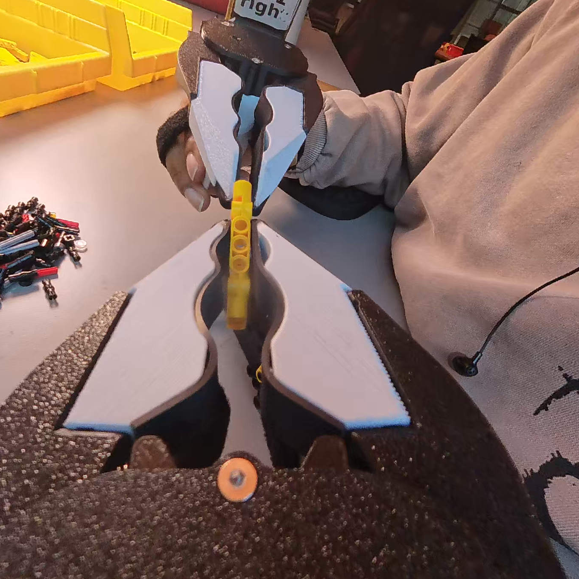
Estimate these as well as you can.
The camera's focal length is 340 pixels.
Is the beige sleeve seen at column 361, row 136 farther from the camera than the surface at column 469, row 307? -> Yes
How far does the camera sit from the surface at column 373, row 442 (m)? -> 0.066m
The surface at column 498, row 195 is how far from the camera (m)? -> 0.267m
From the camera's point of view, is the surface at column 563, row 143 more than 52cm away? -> No
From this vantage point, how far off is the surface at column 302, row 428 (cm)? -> 7.4cm
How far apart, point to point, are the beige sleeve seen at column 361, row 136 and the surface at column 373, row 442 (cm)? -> 35.5cm
